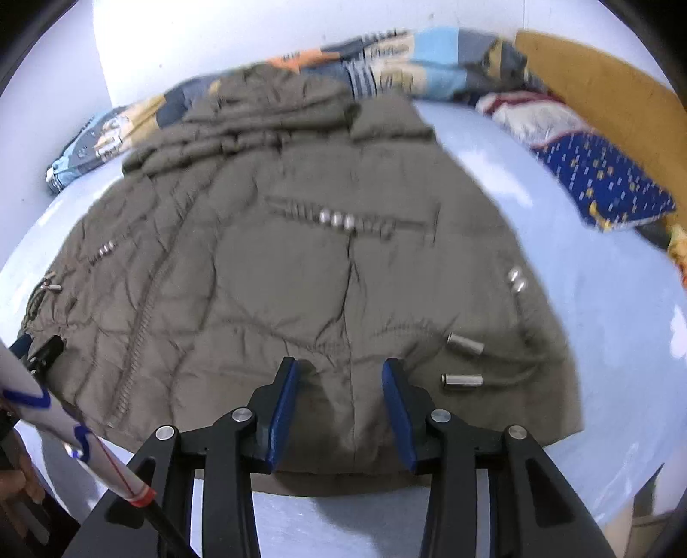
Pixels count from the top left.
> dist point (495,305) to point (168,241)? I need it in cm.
23.8 centimetres.
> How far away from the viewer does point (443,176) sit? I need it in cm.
21.3 centimetres.
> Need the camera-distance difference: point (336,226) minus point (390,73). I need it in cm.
-27.6 centimetres.
